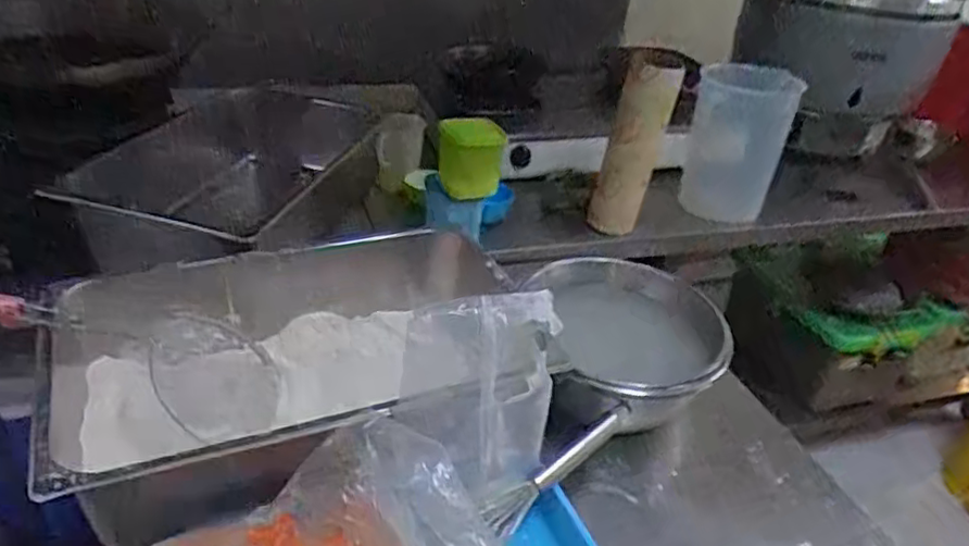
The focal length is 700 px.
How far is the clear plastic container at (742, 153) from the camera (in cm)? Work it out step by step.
Opposite edges: (755, 65), (723, 222)
Physical span: about 31.1 cm
Span in the image = sqrt((755 - 723)^2 + (222 - 65)^2) = 160 px
Depth = focal length * physical span / span in the image = 700 * 31.1 / 160 = 136.1 cm
